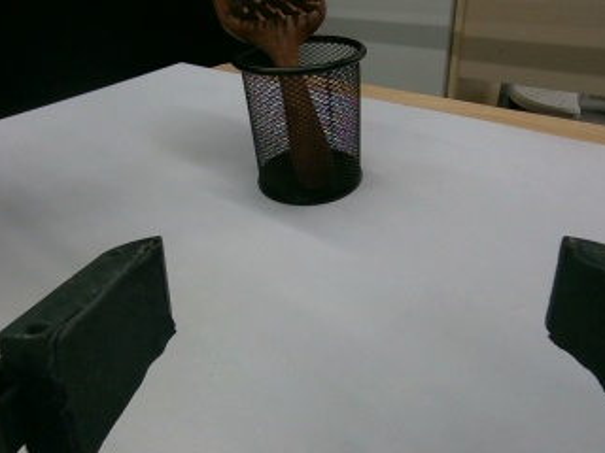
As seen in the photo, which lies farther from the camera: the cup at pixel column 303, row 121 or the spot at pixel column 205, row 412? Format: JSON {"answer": "cup at pixel column 303, row 121"}
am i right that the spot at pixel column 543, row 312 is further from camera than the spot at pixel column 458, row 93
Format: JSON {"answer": false}
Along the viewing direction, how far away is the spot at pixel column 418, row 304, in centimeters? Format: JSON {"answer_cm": 21.5}
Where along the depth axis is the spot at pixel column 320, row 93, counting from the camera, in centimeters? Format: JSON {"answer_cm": 25.2}
